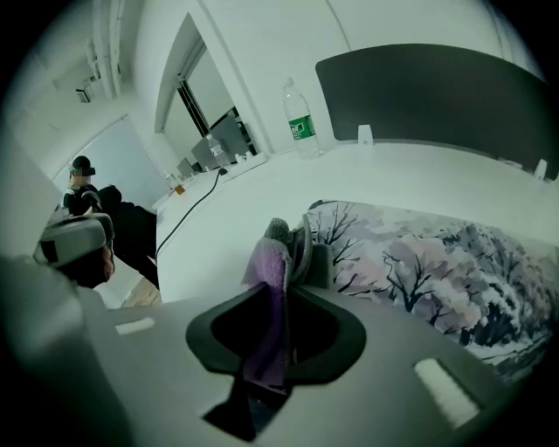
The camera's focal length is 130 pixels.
From where this photo was taken, how far away is point 361,238? Measure in cm. No need to be exact. Return JSON. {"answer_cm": 13}
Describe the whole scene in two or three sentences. A gripper is in front of a white table in a bright, white-walled room, with a purple and grey cloth between its dark jaws. On the table are a flat piece printed with trees and a clear bottle with a green label, and a dark panel stands along the back. On the left, a person in dark clothes is in the background.
Can you tell me which is farther away, point 287,188 or point 340,146? Return JSON. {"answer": "point 340,146"}
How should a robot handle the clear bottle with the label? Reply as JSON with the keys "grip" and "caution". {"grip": "close gently around the middle of the body and keep it upright", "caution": "thin plastic can crumple if squeezed hard, and a light bottle tips over easily"}
When you look at this picture and think about how far things are from the camera, which would you say is nearer, the cloth at 273,263 or point 271,110? Return JSON. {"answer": "cloth at 273,263"}
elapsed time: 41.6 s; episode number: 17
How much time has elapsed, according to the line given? The elapsed time is 41.6 s.
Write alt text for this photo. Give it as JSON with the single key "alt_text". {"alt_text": "Wide-angle view of a gripper and a soft purple and grey cloth in front of a white table with a tree-printed piece on it"}
Is point 340,120 set back farther from the camera than point 285,296? Return JSON. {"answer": true}
